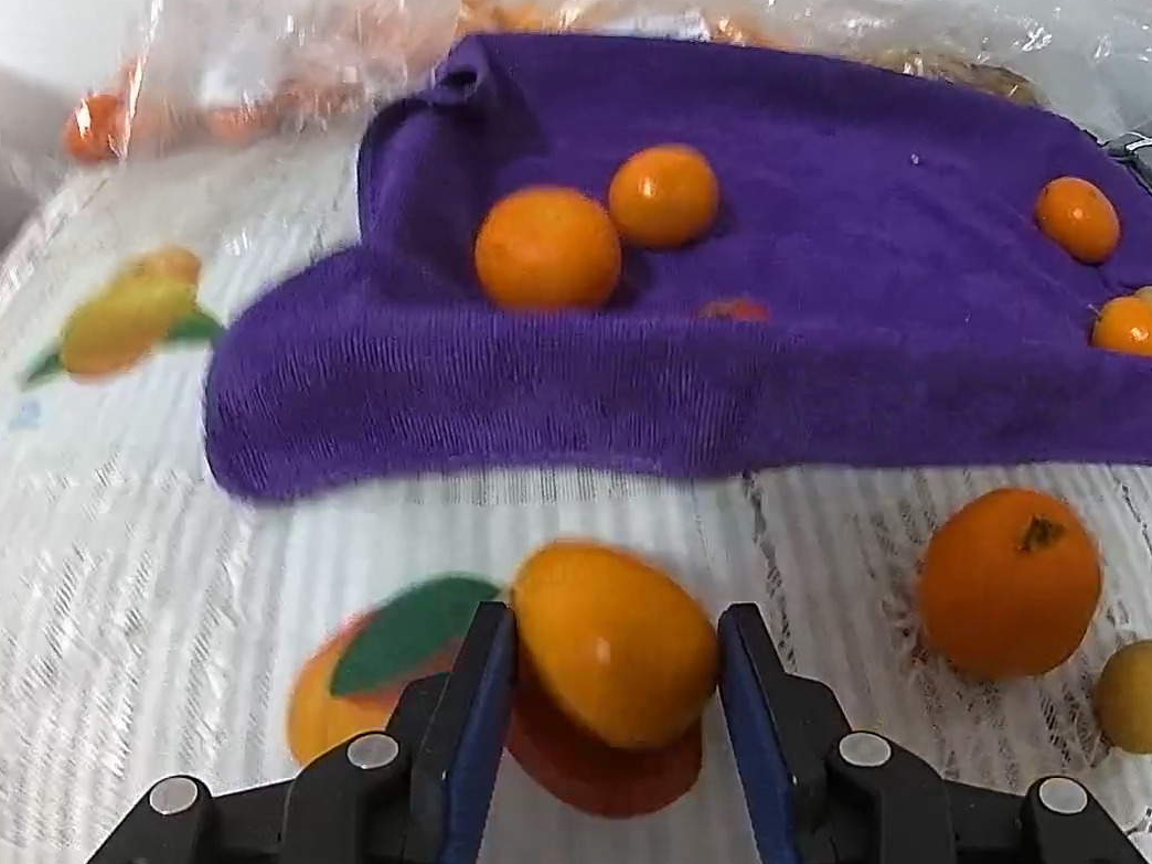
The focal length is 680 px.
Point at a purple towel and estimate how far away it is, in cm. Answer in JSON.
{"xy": [925, 333], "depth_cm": 14.5}
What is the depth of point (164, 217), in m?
0.22
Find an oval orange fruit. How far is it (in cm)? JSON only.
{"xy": [1011, 572], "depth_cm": 11.4}
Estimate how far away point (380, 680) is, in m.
0.12
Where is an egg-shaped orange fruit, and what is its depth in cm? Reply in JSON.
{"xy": [545, 243], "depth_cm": 16.7}
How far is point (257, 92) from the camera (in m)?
0.24
